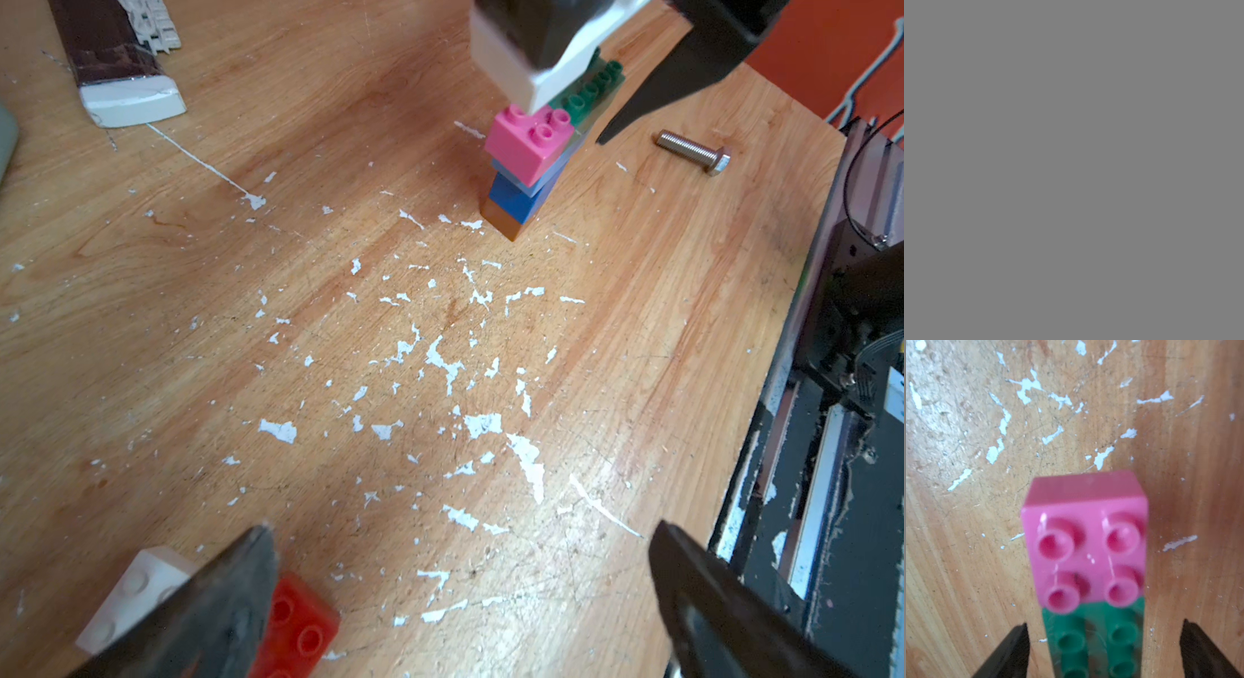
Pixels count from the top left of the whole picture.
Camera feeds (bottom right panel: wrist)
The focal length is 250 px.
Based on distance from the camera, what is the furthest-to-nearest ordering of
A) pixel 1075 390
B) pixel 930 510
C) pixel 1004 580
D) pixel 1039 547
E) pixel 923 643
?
pixel 923 643, pixel 1004 580, pixel 930 510, pixel 1075 390, pixel 1039 547

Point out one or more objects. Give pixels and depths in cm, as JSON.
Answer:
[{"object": "pink brick", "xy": [1087, 544], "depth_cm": 6.6}, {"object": "green brick", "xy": [1096, 665], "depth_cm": 8.5}]

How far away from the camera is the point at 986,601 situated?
0.682 ft

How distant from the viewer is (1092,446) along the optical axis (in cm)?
15.3

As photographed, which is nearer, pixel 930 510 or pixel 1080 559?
pixel 1080 559

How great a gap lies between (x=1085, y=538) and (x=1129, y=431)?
0.338 ft

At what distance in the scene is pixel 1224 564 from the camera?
198 millimetres

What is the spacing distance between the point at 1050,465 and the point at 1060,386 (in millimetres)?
44

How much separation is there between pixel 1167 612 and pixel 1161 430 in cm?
15.4

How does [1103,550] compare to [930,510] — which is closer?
[1103,550]

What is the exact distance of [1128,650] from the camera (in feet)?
0.270

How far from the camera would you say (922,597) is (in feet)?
0.671

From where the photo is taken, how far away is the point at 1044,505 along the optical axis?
0.208 ft

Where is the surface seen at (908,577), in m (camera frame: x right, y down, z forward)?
(-0.116, 0.045, 0.196)

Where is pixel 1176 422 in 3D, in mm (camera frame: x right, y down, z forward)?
(63, -51, 146)

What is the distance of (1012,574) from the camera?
197 mm

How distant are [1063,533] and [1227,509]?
0.163 metres

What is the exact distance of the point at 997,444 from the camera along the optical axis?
153mm
